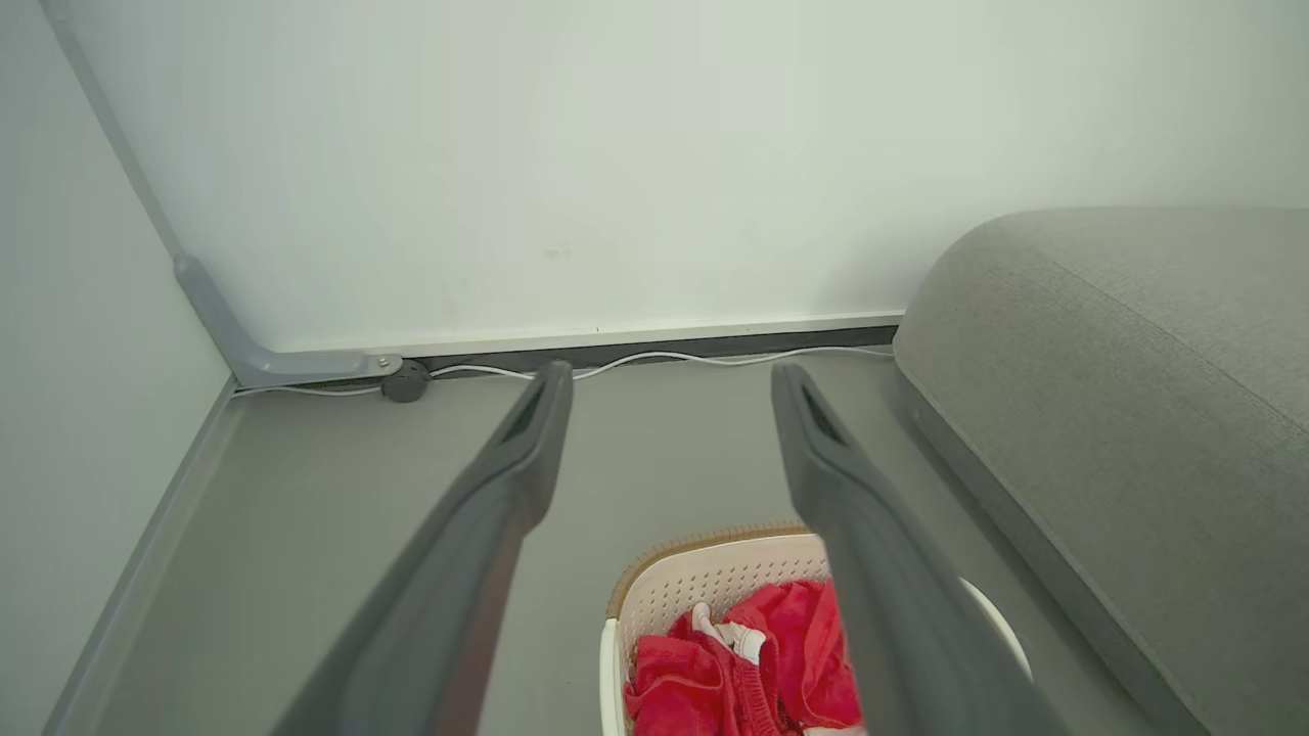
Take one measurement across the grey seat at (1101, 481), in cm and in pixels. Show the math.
Real size ≈ 45.3 cm
Edges: (1101, 209), (1101, 656)
Apparent size = 656 − 209 = 447 px
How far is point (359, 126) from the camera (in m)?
0.492
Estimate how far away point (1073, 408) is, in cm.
44.4
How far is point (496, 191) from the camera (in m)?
0.576
